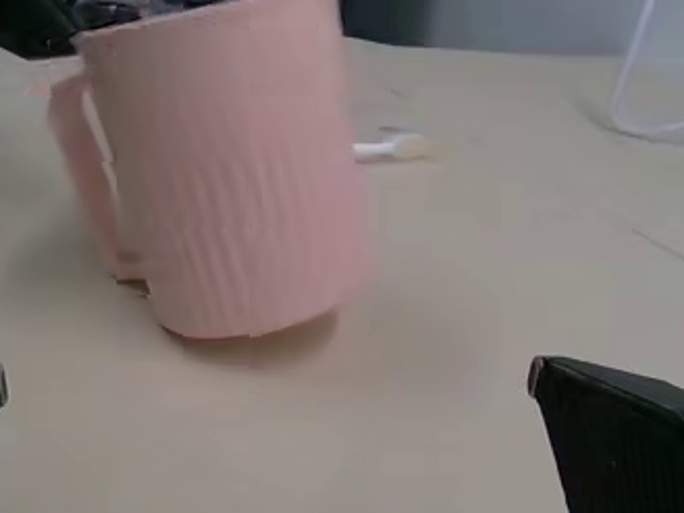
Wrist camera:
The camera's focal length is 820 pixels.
foreground pick, the surface at (576,460) vs the surface at (117,383)	The surface at (576,460).
the surface at (603,227) depth estimate	0.439 metres.
depth reading for the surface at (335,104)	0.253 metres.
estimated depth of the surface at (140,256)	0.261 metres.
sensor-to-surface at (111,96) distance	0.235 metres.
the surface at (275,410) distance from viewpoint	0.242 metres.
